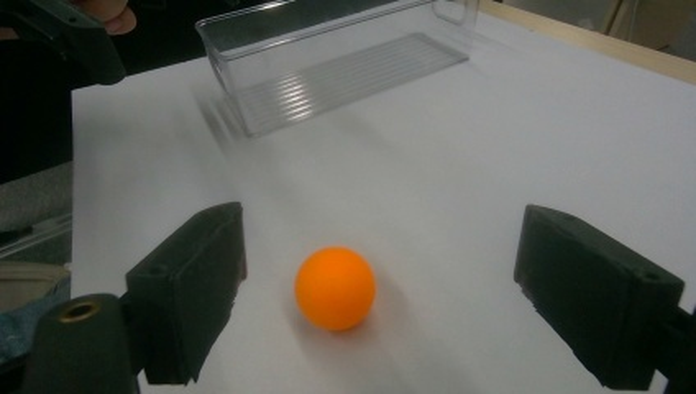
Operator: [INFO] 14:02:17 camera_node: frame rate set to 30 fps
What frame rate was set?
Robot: The frame rate was set to 30 fps.
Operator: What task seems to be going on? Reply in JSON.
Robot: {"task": "picking up the orange ball, possibly to put it in the clear bin"}
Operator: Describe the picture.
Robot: An orange ball sits on a white surface between two dark gripper fingers, with a clear plastic bin behind it.
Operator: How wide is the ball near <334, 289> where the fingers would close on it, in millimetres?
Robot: The real-world width of the ball near <334, 289> is close to 38 mm.
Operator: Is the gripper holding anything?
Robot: No, its fingers are open.
